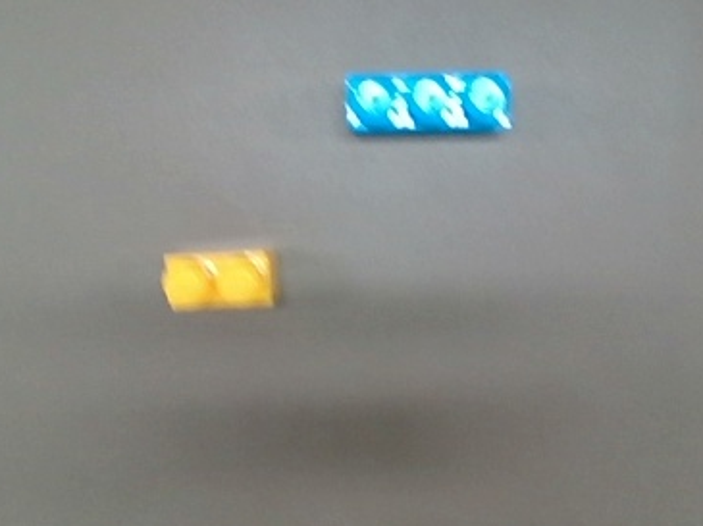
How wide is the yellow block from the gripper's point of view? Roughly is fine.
3 cm.
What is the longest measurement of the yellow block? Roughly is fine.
7 cm.
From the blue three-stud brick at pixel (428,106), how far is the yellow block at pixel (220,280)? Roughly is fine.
16 cm.
